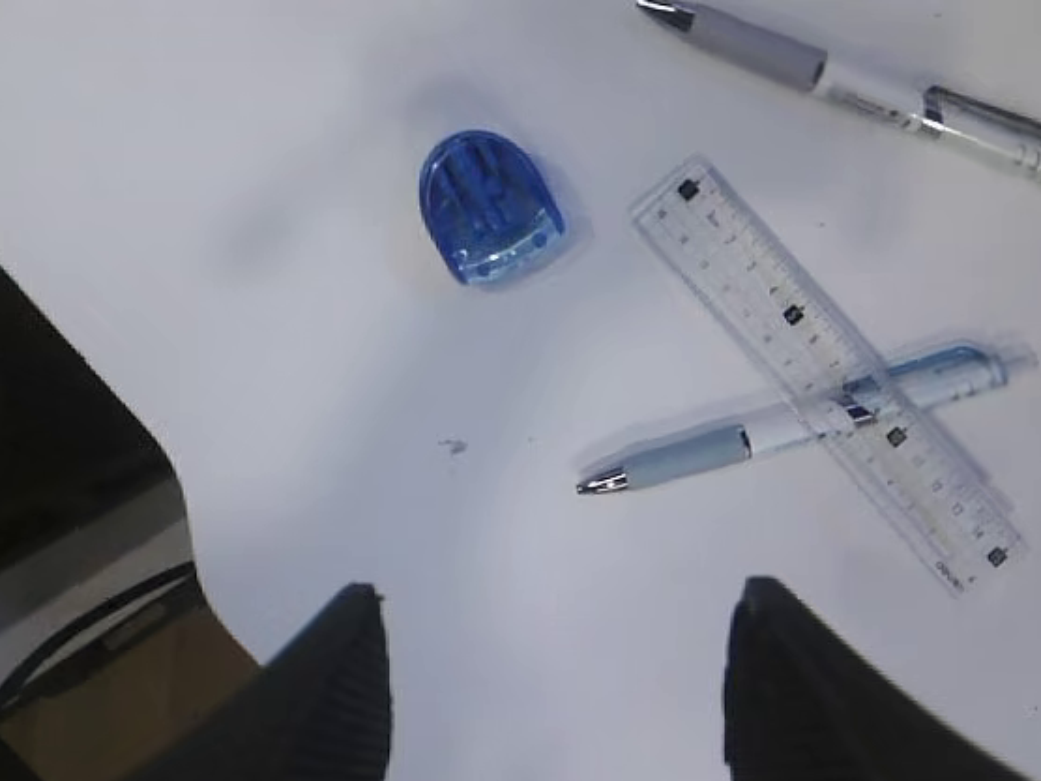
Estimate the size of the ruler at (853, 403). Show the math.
Actual span ≈ 16.8 cm
Edges: (663, 183), (998, 571)
Span in the image = √((998 − 663)² + (571 − 183)²) = 513 px
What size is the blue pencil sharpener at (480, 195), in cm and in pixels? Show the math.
Actual span ≈ 4.2 cm
Edges: (451, 136), (520, 273)
Span in the image = √((520 − 451)² + (273 − 136)²) = 153 px
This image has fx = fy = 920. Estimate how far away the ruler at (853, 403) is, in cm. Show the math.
Distance = focal length × actual span / span in the image = 920 × 16.8 / 513 = 30.1 cm
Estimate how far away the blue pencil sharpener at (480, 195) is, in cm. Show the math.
Distance = focal length × actual span / span in the image = 920 × 4.2 / 153 = 25.3 cm
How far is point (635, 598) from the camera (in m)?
0.30
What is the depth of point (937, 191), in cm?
28.2
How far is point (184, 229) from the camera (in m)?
0.27
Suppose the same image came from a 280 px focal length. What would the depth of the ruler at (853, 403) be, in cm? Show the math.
Distance = focal length × actual span / span in the image = 280 × 16.8 / 513 = 9.2 cm
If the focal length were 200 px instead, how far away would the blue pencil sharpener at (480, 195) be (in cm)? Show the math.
Distance = focal length × actual span / span in the image = 200 × 4.2 / 153 = 5.5 cm
